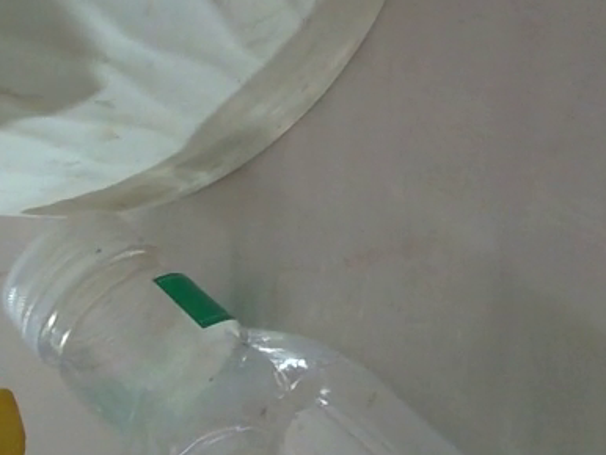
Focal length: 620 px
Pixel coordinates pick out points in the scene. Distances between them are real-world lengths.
Q: Kindly provide the distance between pixel x=74, y=361 and pixel x=537, y=25.
A: about 0.147 meters
Q: Kindly provide the distance between pixel x=517, y=135 and pixel x=200, y=138.
A: about 0.083 meters
Q: Kindly provide the distance between pixel x=38, y=396 and pixel x=474, y=438.
A: about 0.140 meters
Q: Pixel x=474, y=438 is how far from the camera?
A: about 0.161 meters
Q: Say which is nearer to the lens: pixel x=38, y=396 or pixel x=517, y=135.
A: pixel x=517, y=135
